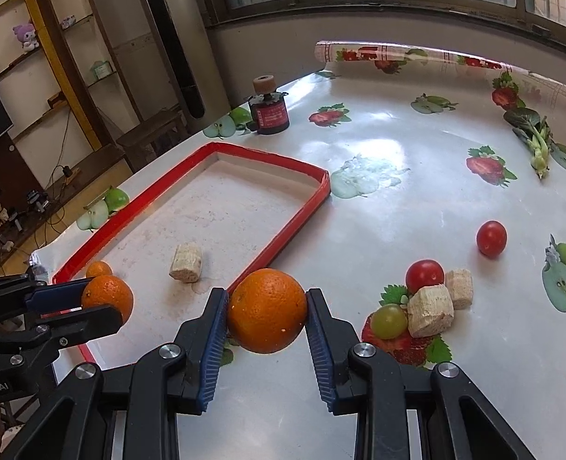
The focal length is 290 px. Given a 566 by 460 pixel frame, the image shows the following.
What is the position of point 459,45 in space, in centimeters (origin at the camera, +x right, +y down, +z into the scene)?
(77.1, -77.1, 86.4)

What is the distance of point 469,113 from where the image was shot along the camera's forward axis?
0.40 meters

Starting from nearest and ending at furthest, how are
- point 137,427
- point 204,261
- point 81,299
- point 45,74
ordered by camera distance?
point 137,427
point 81,299
point 204,261
point 45,74

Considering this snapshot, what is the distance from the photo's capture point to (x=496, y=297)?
192 millimetres

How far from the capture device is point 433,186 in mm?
295

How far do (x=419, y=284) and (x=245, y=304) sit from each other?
0.15 metres

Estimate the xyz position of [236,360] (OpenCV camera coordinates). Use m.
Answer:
(-0.035, 0.103, 0.208)

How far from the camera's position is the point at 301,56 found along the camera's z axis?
1.48 meters

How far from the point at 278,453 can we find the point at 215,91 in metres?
2.12

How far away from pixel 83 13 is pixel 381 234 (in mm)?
2165

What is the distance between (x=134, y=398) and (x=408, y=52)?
592 mm

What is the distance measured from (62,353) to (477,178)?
51.3cm

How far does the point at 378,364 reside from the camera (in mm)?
74

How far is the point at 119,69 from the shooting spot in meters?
1.50

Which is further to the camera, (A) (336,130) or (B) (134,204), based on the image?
(A) (336,130)

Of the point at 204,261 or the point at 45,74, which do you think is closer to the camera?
the point at 204,261

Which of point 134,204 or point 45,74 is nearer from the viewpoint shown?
point 134,204

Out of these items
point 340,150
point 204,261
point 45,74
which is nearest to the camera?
point 204,261

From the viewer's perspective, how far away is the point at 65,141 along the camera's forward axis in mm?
1556

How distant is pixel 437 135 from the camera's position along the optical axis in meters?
0.36

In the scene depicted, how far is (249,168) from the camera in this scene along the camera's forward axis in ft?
1.25

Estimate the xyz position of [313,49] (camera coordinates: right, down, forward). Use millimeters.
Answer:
(189, -1020, 1399)
